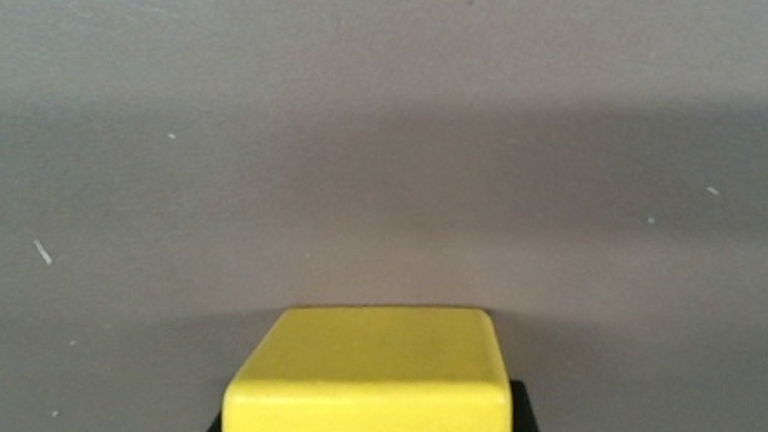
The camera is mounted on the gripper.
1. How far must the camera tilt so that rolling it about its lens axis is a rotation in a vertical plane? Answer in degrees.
73°.
